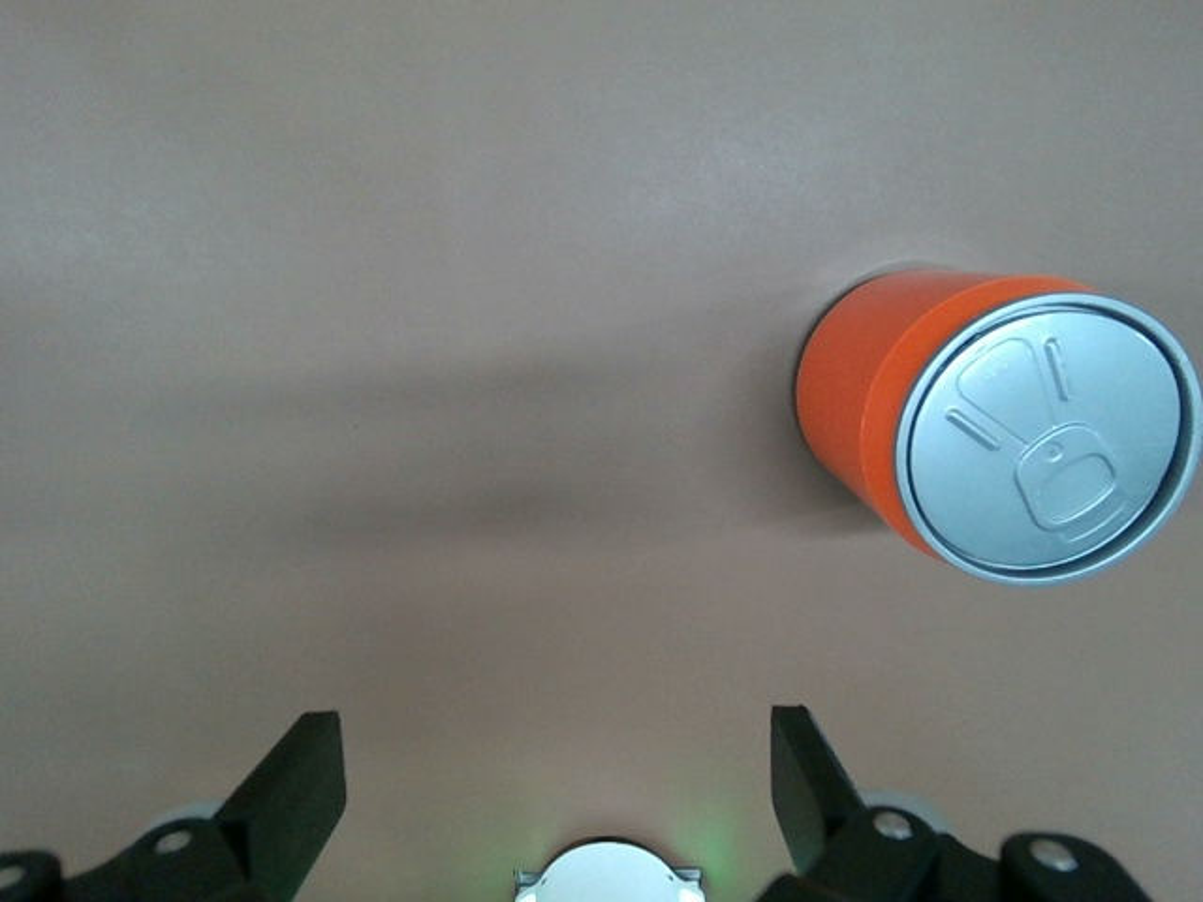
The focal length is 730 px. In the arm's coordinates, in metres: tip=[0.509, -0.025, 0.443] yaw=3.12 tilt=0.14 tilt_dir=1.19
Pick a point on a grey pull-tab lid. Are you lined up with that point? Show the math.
Grey pull-tab lid: at (1046, 450)
Going straight down, the gripper lands at: (614, 392)
Gap right in the image: about 0.242 m
Gap up in the image: about 0.000 m
Image right, in the arm's axes = (cos(yaw), sin(yaw)) = (cos(3.12), sin(3.12)) = (-1.000, 0.022)
Image up, in the arm's axes = (-sin(yaw), cos(yaw)) = (-0.022, -1.000)
Move = gap right * image right + gap up * image up = 0.242 * (-1.000, 0.022) + 0.000 * (-0.022, -1.000) = (-0.242, 0.005) m
Target = tip + move = (0.509, -0.025) + (-0.242, 0.005) = (0.267, -0.020) m
Distance to move = sqrt((-0.242)^2 + 0.005^2) = 0.242 m
Lined up (within 0.02 m)? 0.242 >= 0.02, so no
